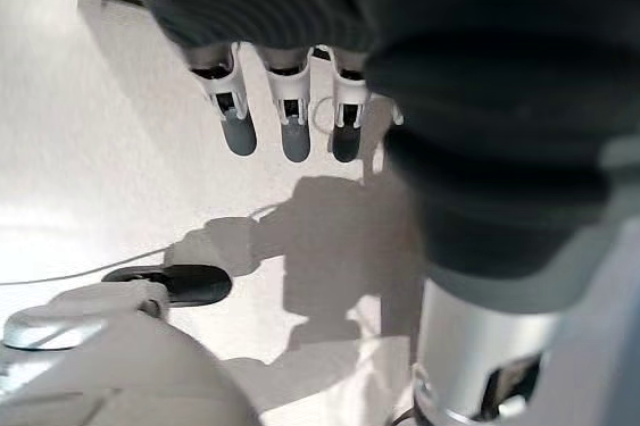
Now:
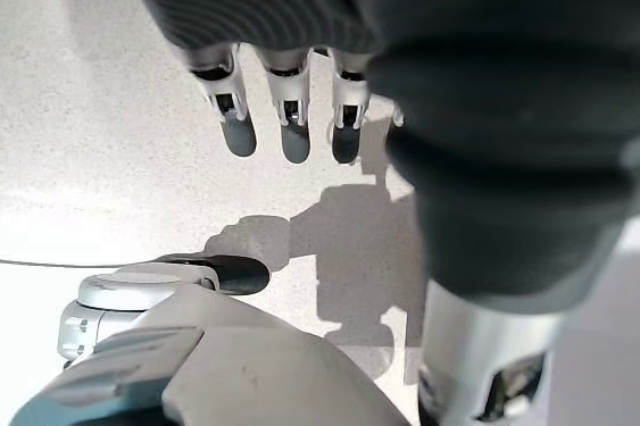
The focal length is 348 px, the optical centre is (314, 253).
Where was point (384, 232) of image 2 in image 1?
[351, 225]
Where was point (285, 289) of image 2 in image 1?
[251, 291]
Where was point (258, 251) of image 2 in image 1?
[221, 257]
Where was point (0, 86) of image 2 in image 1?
out of view
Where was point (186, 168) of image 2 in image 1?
[134, 176]
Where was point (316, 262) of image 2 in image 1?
[283, 262]
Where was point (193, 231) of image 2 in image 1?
[149, 241]
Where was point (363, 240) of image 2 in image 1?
[329, 235]
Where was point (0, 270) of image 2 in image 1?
out of view
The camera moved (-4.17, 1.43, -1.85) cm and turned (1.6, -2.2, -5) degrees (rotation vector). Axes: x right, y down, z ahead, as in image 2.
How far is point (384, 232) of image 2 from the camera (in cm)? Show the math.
Same point in image 1: (351, 225)
Lens distortion: small
With the camera's turn undone = (351, 225) rotated by (-1.6, 2.2, 5) degrees = (366, 239)
Disparity in x = 366 − 384 = -18 px
Pixels from centre = 366 − 314 = 52 px
Depth = (focal length × move right − pixels from centre × move ahead) / disparity = (348 × (-4.17) − 52 × (-1.85)) / (-18) = (-1451.16 − (-96.2)) / (-18) = -1354.96 / (-18) = 75.3 cm
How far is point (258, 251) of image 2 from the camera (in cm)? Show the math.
Same point in image 1: (221, 257)
Lens distortion: small
With the camera's turn undone = (221, 257) rotated by (-1.6, 2.2, 5) degrees = (235, 259)
Disparity in x = 235 − 258 = -23 px
Pixels from centre = 235 − 314 = -79 px
Depth = (focal length × move right − pixels from centre × move ahead) / disparity = (348 × (-4.17) − (-79) × (-1.85)) / (-23) = (-1451.16 − 146.15) / (-23) = -1597.31 / (-23) = 69.4 cm
